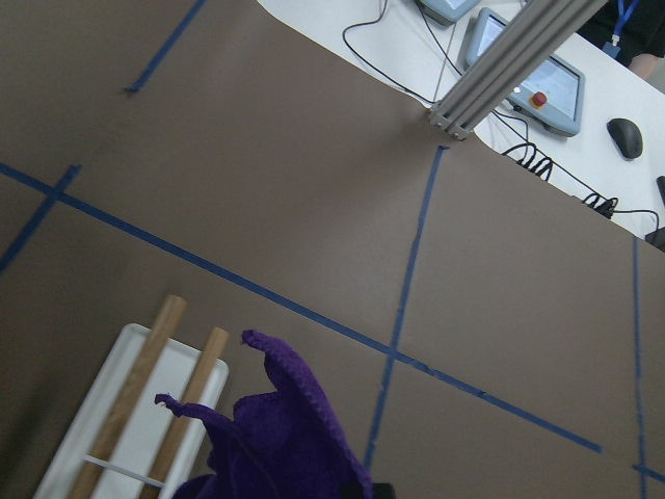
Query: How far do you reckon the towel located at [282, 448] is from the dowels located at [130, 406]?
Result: Approximately 186 mm.
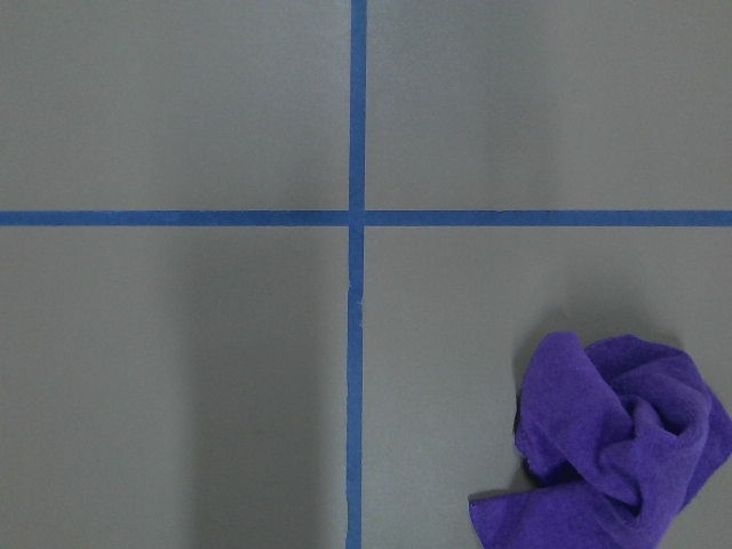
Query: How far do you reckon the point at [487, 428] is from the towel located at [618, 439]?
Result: Approximately 94 mm.
